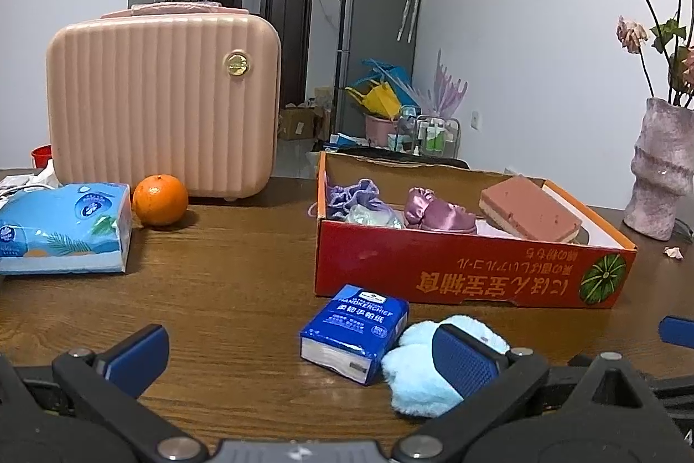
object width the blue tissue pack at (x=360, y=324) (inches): 2.2
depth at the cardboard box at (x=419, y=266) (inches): 12.9
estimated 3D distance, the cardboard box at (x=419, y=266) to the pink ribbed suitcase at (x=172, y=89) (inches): 13.2
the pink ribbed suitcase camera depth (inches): 17.7
